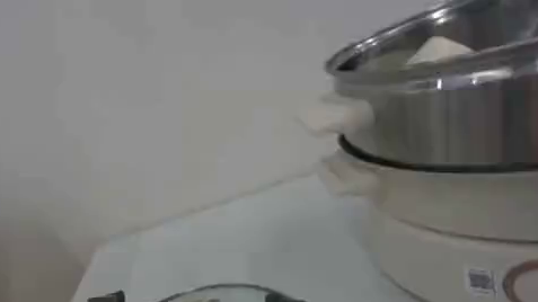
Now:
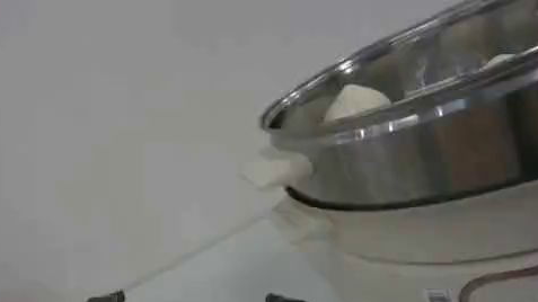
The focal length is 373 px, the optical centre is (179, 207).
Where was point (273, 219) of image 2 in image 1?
[319, 169]
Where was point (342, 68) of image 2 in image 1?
[434, 17]
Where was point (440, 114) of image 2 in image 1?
[537, 70]
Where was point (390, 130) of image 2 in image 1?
[473, 82]
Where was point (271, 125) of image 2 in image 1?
[338, 68]
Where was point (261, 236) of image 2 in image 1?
[302, 192]
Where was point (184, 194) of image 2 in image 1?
[232, 137]
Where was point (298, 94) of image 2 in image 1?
[375, 41]
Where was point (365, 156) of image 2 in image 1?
[437, 109]
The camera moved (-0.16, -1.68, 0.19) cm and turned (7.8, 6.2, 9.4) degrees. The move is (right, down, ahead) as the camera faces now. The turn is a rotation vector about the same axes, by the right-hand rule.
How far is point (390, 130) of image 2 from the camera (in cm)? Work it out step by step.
Match in image 1: (473, 82)
Lens distortion: small
With the camera's turn undone = (473, 82) rotated by (-7.8, -6.2, -9.4) degrees = (385, 105)
Disparity in y = 105 − 130 = -25 px
Pixels from centre = 105 − 207 = -102 px
Depth = (focal length × move down − pixels from centre × move ahead) / disparity = (373 × (-1.68) − (-102) × 0.19) / (-25) = (-626.64 − (-19.38)) / (-25) = -607.26 / (-25) = 24.3 cm
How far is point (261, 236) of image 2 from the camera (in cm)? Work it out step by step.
Match in image 1: (302, 192)
Lens distortion: small
With the camera's turn undone = (302, 192) rotated by (-7.8, -6.2, -9.4) degrees = (259, 226)
Disparity in y = 226 − 236 = -10 px
Pixels from centre = 226 − 207 = 19 px
Depth = (focal length × move down − pixels from centre × move ahead) / disparity = (373 × (-1.68) − 19 × 0.19) / (-10) = (-626.64 − 3.61) / (-10) = -630.25 / (-10) = 63.0 cm
